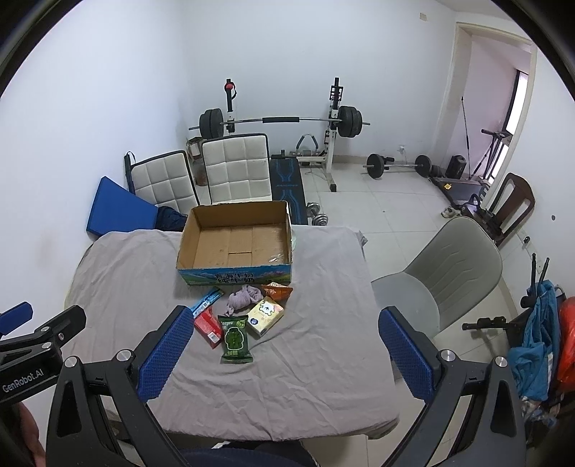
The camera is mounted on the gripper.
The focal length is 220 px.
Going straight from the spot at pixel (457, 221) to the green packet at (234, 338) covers 964 millimeters.
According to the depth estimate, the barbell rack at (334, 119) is 1759 millimeters from the camera.
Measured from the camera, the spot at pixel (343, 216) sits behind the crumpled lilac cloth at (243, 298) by 1256 millimeters.
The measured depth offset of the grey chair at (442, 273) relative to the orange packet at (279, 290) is 257 millimeters.
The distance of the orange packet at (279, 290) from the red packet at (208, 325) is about 213 millimeters.
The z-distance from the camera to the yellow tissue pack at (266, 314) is 549 millimeters.
